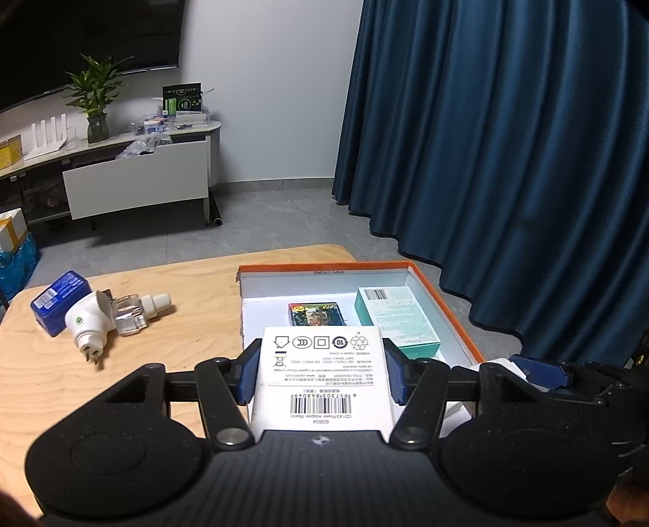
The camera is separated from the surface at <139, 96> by 1.051m.
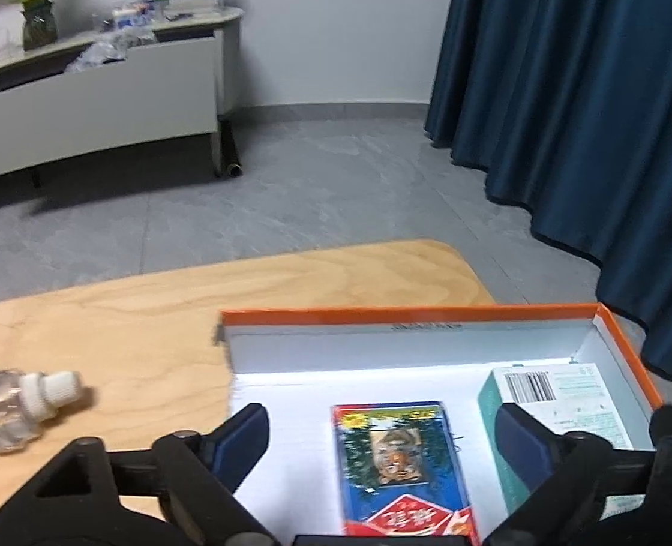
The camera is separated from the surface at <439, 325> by 0.235m.
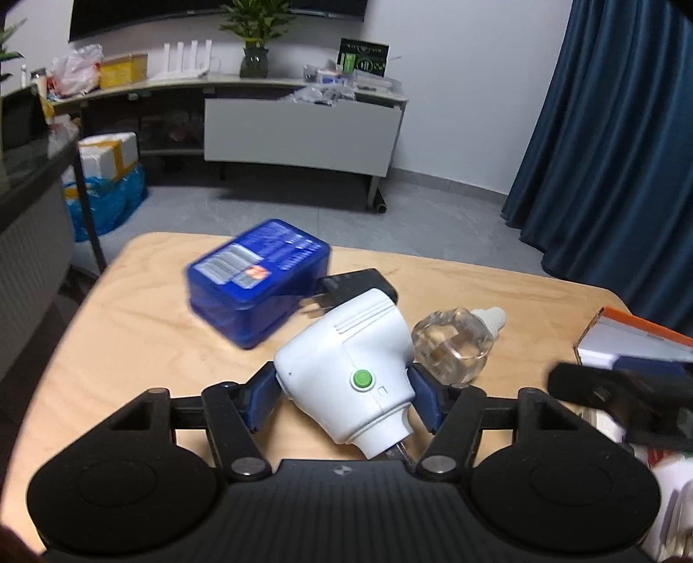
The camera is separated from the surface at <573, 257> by 1.050m.
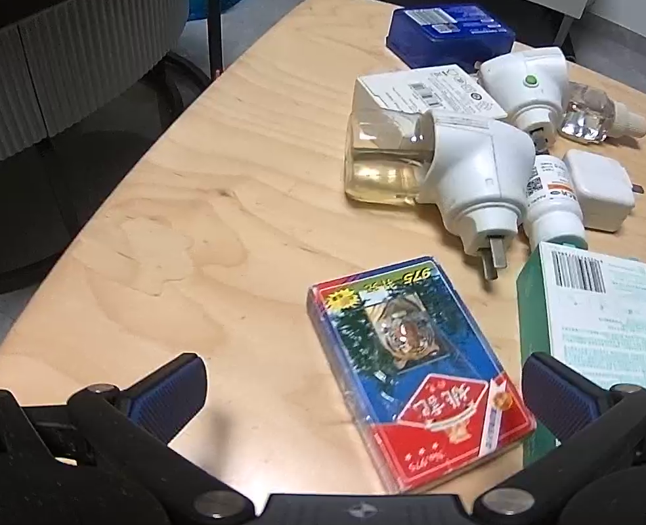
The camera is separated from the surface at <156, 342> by 0.191m.
